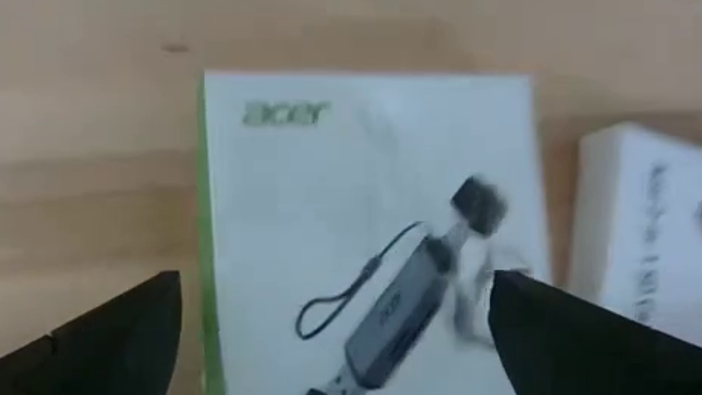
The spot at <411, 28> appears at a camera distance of 14.4 cm.
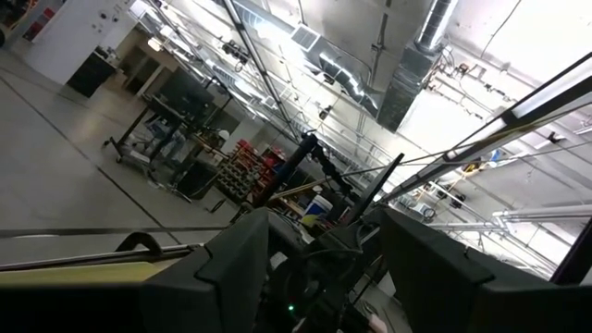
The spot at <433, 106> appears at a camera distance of 339.4 cm.
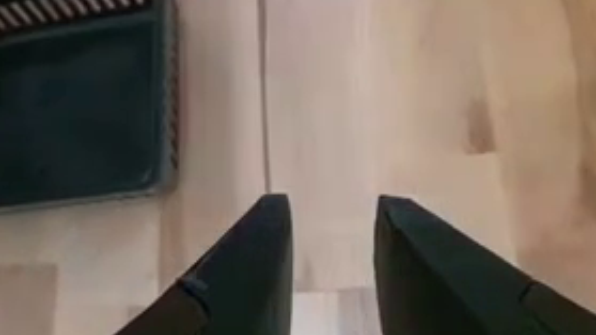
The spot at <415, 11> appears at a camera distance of 28.0 cm.
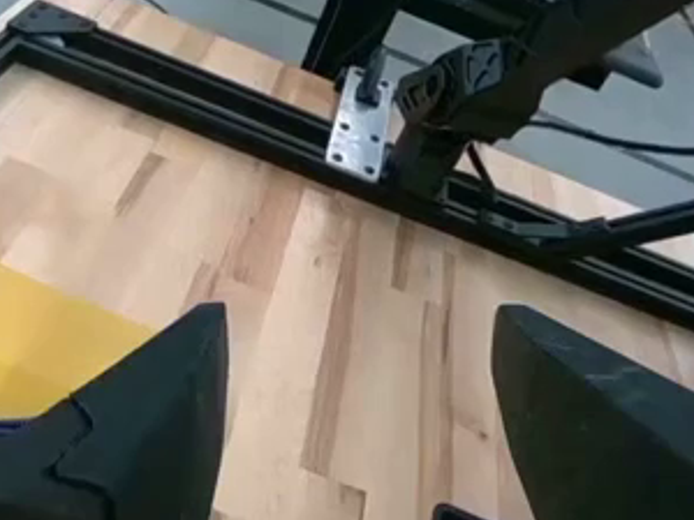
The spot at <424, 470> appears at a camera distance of 49.1 cm.
